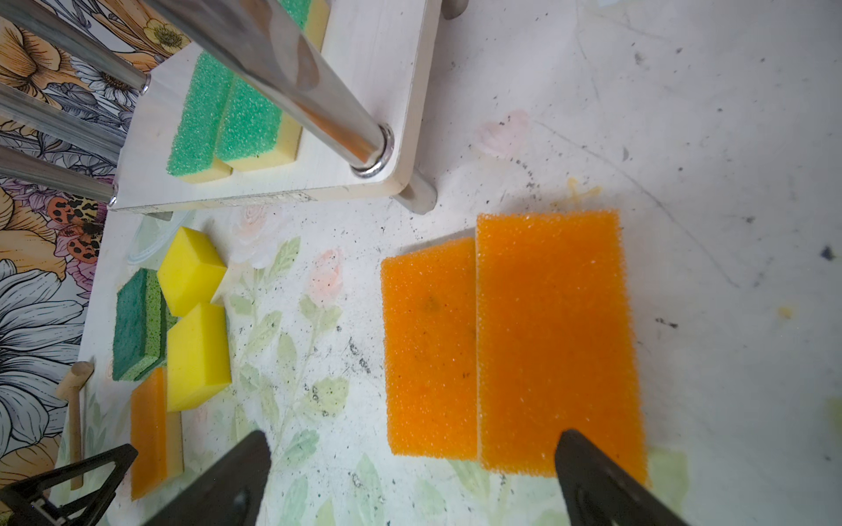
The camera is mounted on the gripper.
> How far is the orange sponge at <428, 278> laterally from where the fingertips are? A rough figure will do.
0.01 m to the right
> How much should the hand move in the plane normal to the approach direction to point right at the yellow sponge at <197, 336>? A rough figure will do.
0.22 m to the left, 0.10 m down
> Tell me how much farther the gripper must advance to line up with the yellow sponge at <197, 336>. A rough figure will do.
0.18 m
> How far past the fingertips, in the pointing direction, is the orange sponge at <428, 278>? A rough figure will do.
0.10 m
